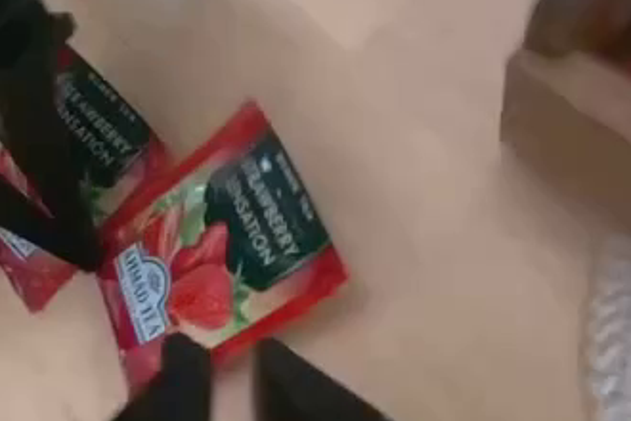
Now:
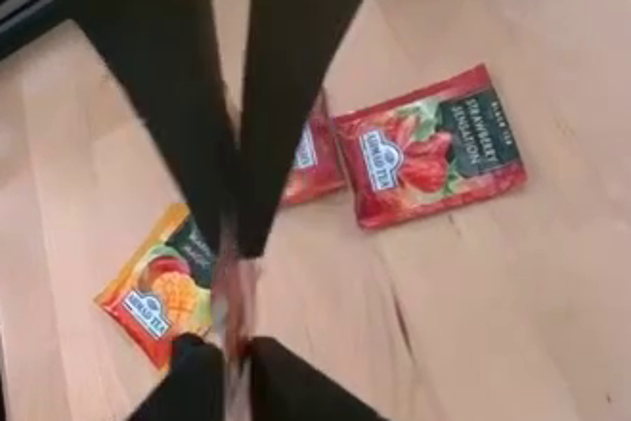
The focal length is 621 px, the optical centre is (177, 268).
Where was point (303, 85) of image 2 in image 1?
moved
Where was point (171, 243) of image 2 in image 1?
out of view
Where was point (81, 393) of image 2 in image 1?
out of view
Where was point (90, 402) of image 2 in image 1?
out of view
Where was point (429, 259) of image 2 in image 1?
[96, 354]
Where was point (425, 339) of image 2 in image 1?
out of view
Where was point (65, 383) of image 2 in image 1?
out of view
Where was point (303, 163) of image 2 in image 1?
out of view
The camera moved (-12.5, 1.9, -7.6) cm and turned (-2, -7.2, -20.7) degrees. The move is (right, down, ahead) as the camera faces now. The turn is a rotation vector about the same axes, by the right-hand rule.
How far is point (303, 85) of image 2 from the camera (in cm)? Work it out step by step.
Same point in image 1: it moved, so can't triangulate
Depth ≈ 9.3 cm
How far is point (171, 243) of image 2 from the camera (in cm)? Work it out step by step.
Same point in image 1: out of view, so can't triangulate
Depth ≈ 34.9 cm
